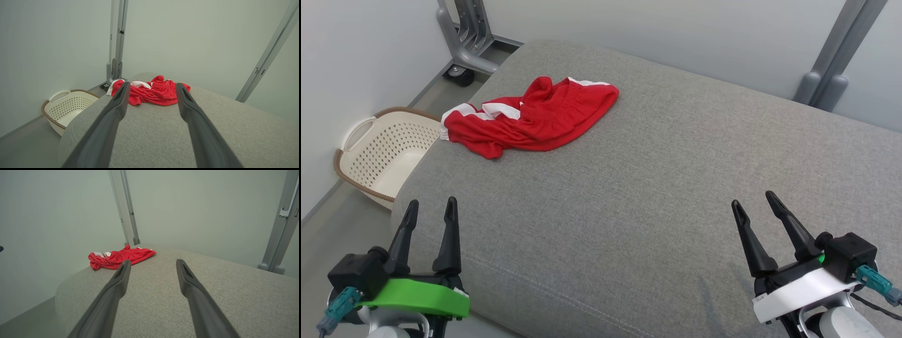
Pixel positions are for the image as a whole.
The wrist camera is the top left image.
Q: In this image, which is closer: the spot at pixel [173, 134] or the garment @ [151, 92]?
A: the spot at pixel [173, 134]
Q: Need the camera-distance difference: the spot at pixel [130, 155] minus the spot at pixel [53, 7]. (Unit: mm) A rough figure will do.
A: -208 mm
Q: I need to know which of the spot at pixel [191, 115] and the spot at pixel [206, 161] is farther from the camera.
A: the spot at pixel [191, 115]
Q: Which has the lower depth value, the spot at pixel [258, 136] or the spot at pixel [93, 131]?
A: the spot at pixel [93, 131]
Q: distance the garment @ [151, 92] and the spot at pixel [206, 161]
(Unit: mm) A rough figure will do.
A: 283 mm
